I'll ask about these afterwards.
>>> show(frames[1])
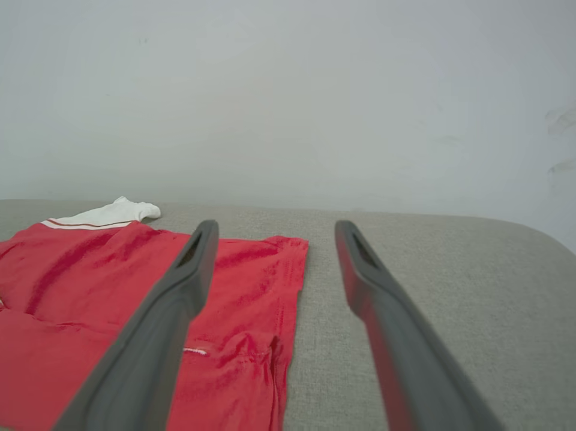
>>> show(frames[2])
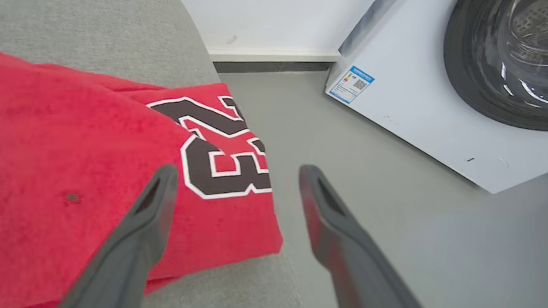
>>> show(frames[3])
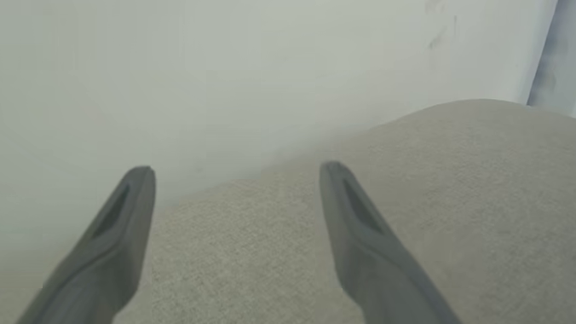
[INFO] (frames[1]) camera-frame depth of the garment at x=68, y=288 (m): 0.297
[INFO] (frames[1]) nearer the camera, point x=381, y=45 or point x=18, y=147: point x=381, y=45
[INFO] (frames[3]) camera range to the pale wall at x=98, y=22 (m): 0.352
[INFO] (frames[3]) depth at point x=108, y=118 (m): 0.391
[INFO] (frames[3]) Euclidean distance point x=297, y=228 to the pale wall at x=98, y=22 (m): 0.254
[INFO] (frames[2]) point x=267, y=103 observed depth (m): 0.843
